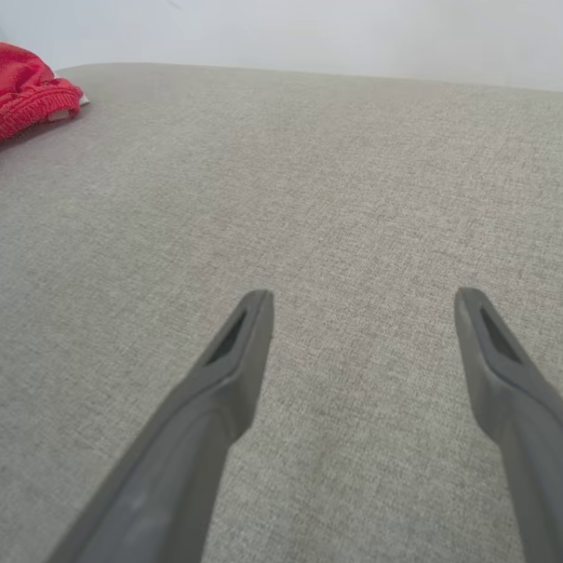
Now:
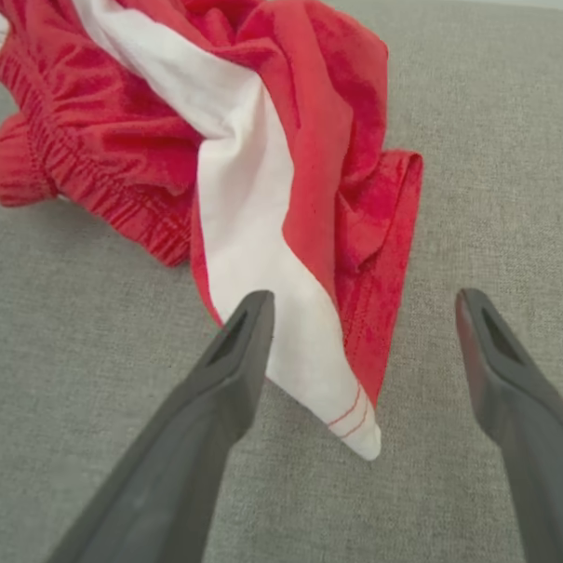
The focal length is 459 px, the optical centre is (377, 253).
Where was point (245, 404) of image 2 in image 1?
on the gripper
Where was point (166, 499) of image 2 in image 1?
on the gripper
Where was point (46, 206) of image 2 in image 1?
hidden
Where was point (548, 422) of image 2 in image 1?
on the gripper
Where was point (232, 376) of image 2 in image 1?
on the gripper
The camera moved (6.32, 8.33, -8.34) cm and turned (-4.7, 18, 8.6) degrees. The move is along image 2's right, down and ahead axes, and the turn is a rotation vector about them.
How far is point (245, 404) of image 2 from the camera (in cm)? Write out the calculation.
Same point in image 1: it moves with the camera, so can't triangulate
Estimated depth: about 8.4 cm
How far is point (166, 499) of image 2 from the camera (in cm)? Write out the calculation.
Same point in image 1: it moves with the camera, so can't triangulate
Estimated depth: about 6.1 cm
